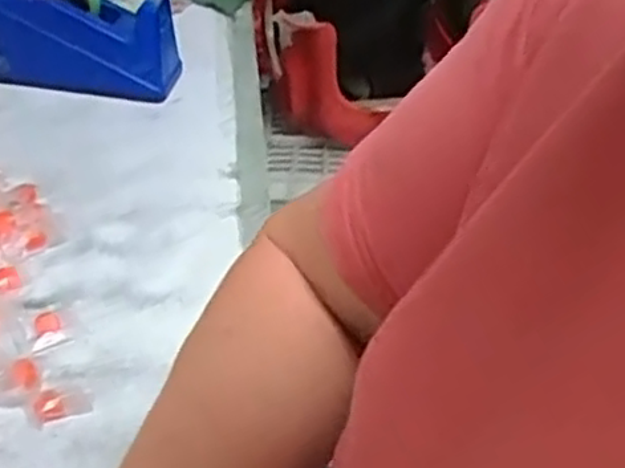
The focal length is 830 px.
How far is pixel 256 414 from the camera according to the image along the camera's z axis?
1.057 ft

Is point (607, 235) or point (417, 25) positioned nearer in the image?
point (607, 235)

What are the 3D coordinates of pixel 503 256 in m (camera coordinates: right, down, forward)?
(0.051, 0.006, 0.239)

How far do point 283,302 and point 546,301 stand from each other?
138 millimetres

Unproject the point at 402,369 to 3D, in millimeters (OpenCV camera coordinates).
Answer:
(27, 42, 261)

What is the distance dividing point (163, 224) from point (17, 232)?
0.407 feet

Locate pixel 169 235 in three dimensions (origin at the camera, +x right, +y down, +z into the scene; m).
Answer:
(-0.122, 0.001, 0.692)

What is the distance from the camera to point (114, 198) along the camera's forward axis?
0.718 meters

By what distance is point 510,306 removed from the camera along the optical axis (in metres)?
0.237

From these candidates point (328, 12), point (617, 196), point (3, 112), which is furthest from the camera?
point (328, 12)

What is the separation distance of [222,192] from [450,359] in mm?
508

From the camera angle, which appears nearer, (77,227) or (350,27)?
(77,227)

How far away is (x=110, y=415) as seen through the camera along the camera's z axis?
549 millimetres

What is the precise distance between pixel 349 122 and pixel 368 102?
4.0cm

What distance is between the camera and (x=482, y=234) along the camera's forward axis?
24.3 cm

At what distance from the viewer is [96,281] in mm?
637

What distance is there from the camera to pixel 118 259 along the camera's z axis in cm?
66.4

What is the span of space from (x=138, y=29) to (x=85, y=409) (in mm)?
422

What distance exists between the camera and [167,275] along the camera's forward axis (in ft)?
2.150

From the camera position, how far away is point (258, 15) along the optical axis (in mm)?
1067

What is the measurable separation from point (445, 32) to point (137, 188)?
0.548m

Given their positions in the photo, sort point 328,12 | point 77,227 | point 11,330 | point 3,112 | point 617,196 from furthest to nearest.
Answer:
point 328,12
point 3,112
point 77,227
point 11,330
point 617,196

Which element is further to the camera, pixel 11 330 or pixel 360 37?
pixel 360 37
